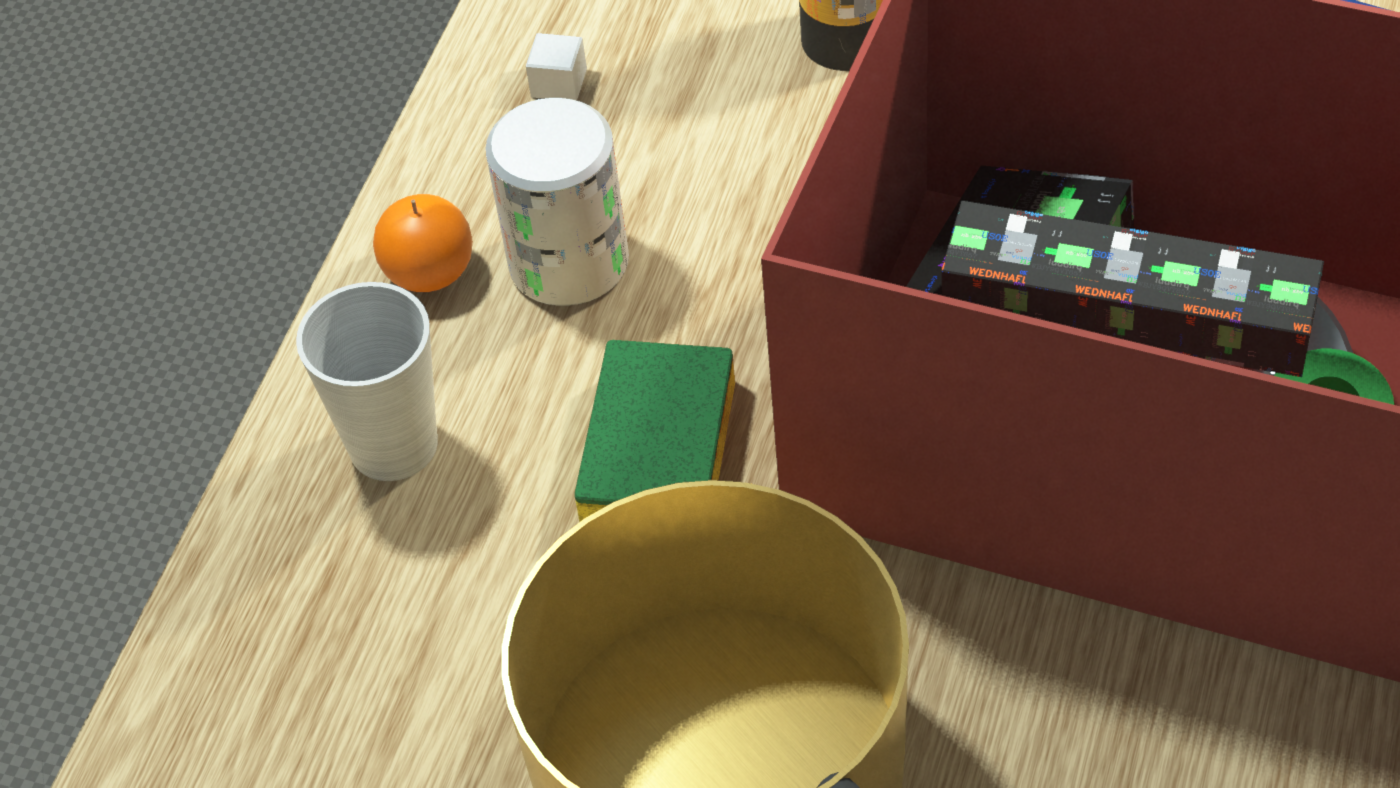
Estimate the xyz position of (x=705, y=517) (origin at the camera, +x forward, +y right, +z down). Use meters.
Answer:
(1.332, 0.003, 0.064)

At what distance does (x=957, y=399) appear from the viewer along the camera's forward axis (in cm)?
129.2

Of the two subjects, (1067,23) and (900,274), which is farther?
(900,274)

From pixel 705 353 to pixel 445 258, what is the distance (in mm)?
172

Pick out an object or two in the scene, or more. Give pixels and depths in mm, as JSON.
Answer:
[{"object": "can", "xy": [558, 200], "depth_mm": 1464}, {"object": "sponge", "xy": [654, 420], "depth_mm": 1446}]

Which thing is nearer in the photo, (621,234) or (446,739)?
(446,739)

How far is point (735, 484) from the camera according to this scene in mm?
1310

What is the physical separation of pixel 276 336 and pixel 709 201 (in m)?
1.124

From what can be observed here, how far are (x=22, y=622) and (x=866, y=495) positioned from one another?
4.195 ft

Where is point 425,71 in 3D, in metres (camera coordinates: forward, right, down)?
(1.674, -0.180, -0.211)

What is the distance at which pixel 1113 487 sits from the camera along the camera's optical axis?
130.1 centimetres

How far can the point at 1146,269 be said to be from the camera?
4.393 feet

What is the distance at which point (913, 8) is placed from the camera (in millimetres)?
1421

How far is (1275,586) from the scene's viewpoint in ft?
4.318

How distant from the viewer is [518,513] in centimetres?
145.0

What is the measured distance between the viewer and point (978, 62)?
1.471 metres

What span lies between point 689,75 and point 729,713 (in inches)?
18.94

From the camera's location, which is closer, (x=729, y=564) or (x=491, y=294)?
(x=729, y=564)
